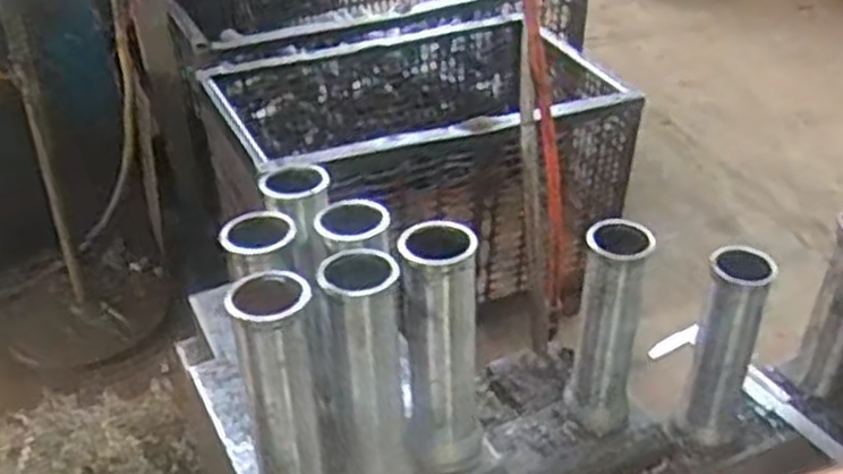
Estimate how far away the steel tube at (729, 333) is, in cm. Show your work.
Endpoints: (747, 246), (713, 446)
Actual span ≈ 17.9 cm
Span in pixels = sqrt((747 - 713)^2 + (446 - 246)^2) = 203 px
Focal length ≈ 890 px
Depth = focal length * actual span / span in pixels = 890 * 17.9 / 203 = 78.5 cm
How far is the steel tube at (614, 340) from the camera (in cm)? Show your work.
Endpoints: (625, 218), (590, 431)
Actual span ≈ 18.3 cm
Span in pixels = sqrt((625 - 590)^2 + (431 - 218)^2) = 216 px
Depth = focal length * actual span / span in pixels = 890 * 18.3 / 216 = 75.4 cm
